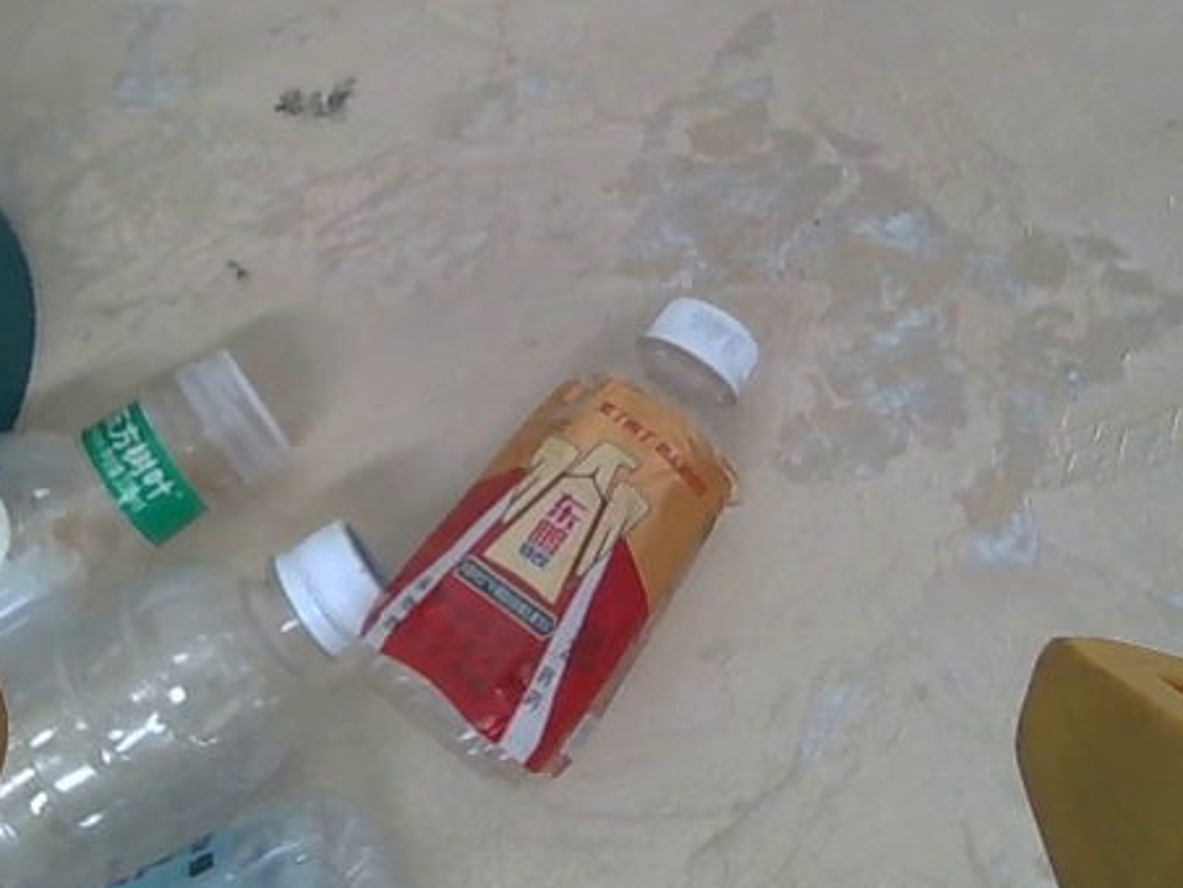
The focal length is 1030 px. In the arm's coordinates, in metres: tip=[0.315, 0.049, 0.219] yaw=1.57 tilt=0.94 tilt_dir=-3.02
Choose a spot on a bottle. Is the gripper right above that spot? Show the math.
Bottle: pixel (518, 615)
Going straight down, the gripper lands at: (644, 782)
Error right in the image ≈ -0.024 m
Error up in the image ≈ 0.033 m
Image right, in the arm's axes = (cos(yaw), sin(yaw)) = (cos(1.57), sin(1.57)) = (0.001, 1.000)
Image up, in the arm's axes = (-sin(yaw), cos(yaw)) = (-1.000, 0.001)
Move = error right × image right + error up × image up = -0.024 × (0.001, 1.000) + 0.033 × (-1.000, 0.001) = (-0.033, -0.024) m
Goal = tip + move = (0.315, 0.049) + (-0.033, -0.024) = (0.282, 0.025) m
Distance to move = √((-0.033)² + (-0.024)²) = 0.041 m
Lined up (within 0.02 m)? 0.041 ≥ 0.02, so no
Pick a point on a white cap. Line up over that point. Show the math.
White cap: pixel (327, 575)
Going straight down, the gripper lands at: (644, 782)
Error right in the image ≈ -0.076 m
Error up in the image ≈ 0.047 m
Image right, in the arm's axes = (cos(yaw), sin(yaw)) = (cos(1.57), sin(1.57)) = (0.001, 1.000)
Image up, in the arm's axes = (-sin(yaw), cos(yaw)) = (-1.000, 0.001)
Move = error right × image right + error up × image up = -0.076 × (0.001, 1.000) + 0.047 × (-1.000, 0.001) = (-0.047, -0.076) m
Goal = tip + move = (0.315, 0.049) + (-0.047, -0.076) = (0.268, -0.027) m
Distance to move = √((-0.047)² + (-0.076)²) = 0.089 m
Lined up before the move (within 0.02 m)? 0.089 ≥ 0.02, so no
